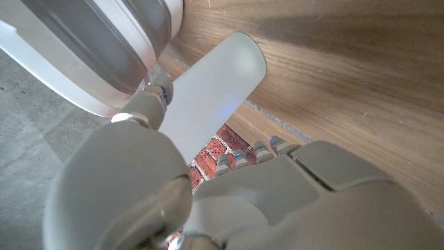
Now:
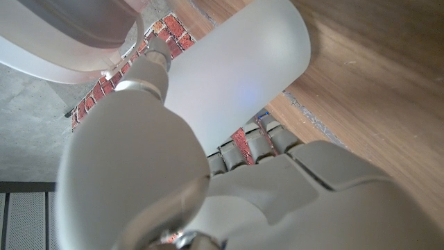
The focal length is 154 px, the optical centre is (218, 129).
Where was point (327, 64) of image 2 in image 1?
[276, 80]
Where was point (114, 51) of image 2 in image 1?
[130, 96]
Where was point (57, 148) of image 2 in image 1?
[44, 215]
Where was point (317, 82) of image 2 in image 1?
[276, 94]
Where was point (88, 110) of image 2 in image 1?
hidden
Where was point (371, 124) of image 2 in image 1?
[312, 111]
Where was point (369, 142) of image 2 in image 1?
[318, 125]
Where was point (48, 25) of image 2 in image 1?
[98, 77]
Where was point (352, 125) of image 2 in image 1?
[304, 117]
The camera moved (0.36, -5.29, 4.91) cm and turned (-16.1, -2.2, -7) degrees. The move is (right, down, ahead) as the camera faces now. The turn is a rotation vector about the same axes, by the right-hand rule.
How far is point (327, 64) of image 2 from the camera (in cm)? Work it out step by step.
In image 1: (276, 80)
Lens distortion: small, but non-square pixels can throw off triangulation
Estimated depth ≈ 12.7 cm
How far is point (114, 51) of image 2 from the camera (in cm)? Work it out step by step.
In image 1: (130, 96)
Lens distortion: small, but non-square pixels can throw off triangulation
Estimated depth ≈ 20.7 cm
